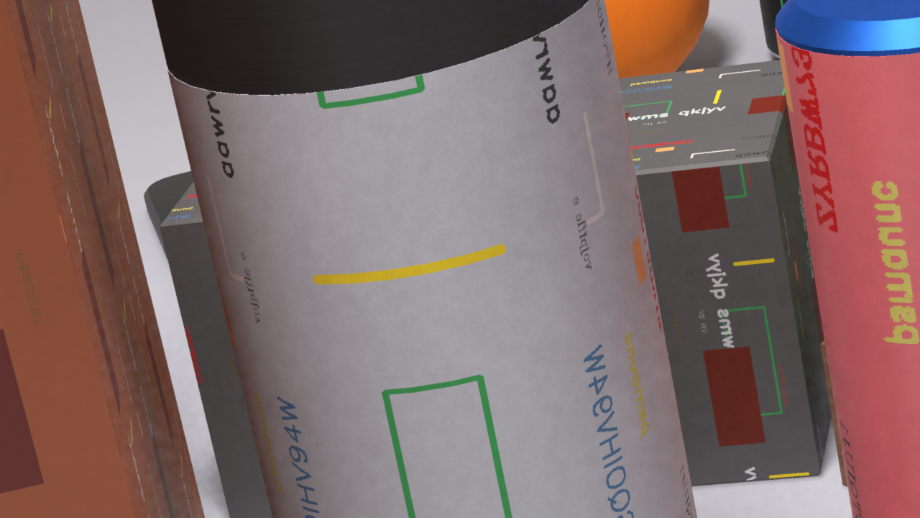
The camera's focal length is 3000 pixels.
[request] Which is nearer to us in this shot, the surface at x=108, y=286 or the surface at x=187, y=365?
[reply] the surface at x=108, y=286
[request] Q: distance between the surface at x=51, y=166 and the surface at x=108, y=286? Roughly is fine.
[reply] 0.07 m
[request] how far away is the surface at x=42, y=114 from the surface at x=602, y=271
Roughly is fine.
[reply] 0.10 m
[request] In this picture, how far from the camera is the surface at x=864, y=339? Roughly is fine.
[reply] 0.54 m
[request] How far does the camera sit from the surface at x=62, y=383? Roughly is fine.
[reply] 0.45 m
